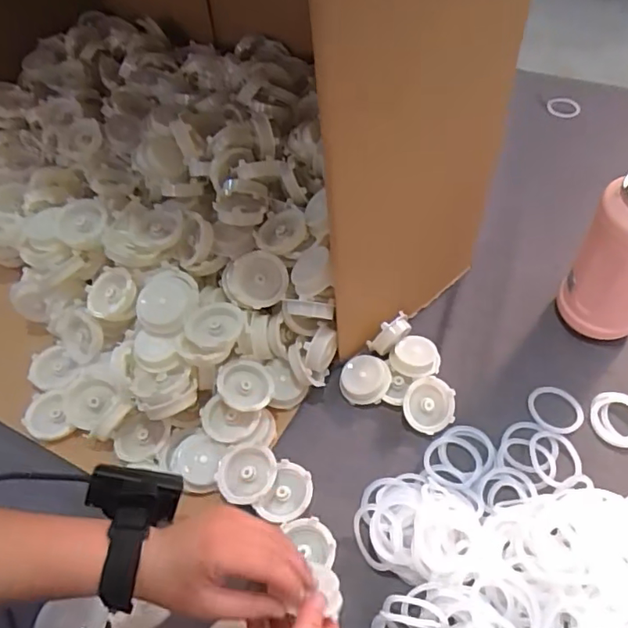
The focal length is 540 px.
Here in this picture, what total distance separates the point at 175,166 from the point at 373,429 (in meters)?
0.378

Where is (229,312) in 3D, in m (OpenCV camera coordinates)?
(-0.086, -0.001, 0.573)

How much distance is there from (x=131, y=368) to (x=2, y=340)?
224 mm

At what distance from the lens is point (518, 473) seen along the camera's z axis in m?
0.535

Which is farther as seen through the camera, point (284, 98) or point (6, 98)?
point (6, 98)

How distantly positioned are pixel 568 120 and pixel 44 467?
95.1 cm

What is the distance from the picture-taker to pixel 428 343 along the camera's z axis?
0.611 m

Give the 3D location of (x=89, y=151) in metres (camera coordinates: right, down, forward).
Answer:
(-0.289, -0.212, 0.728)

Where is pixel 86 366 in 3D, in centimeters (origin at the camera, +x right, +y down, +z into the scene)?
(-25.2, 5.9, 63.1)

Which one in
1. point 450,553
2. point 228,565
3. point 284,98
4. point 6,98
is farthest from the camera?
point 6,98

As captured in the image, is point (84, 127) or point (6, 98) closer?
point (84, 127)

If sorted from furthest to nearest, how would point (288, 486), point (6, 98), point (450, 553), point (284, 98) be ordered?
point (6, 98) > point (284, 98) > point (288, 486) > point (450, 553)

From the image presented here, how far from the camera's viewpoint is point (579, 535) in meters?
0.451

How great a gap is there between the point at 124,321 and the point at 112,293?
0.033 metres

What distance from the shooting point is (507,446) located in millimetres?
553

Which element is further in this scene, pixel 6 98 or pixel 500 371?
pixel 6 98

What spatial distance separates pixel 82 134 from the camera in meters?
0.737

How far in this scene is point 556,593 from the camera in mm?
427

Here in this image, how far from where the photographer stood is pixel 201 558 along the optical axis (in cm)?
37.8

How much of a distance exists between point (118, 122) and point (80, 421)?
399mm

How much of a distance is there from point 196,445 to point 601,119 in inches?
33.46

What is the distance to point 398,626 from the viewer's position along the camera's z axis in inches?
18.33

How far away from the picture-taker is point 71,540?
0.394 m
